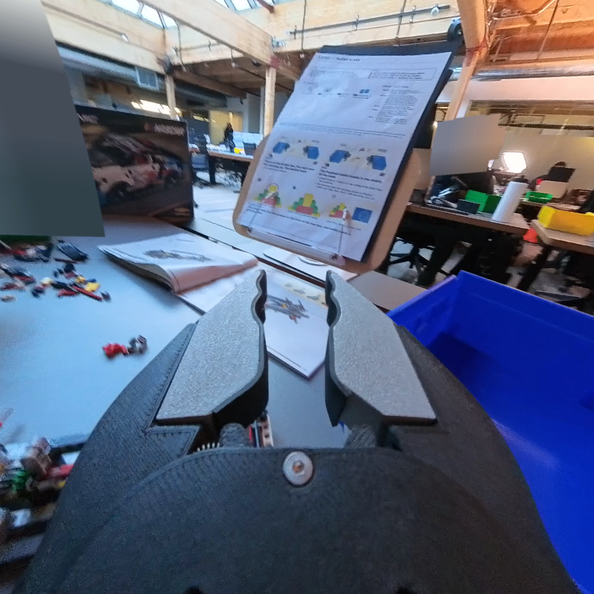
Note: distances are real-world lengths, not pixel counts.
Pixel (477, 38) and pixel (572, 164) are two hundred sixty-nine centimetres apart.
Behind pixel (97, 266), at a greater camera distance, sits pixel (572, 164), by three hundred ninety-three centimetres.
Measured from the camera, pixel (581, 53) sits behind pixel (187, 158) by three hundred thirty-nine centimetres.
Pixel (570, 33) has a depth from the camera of four hundred centimetres.
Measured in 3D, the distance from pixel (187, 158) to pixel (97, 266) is forty-four centimetres.
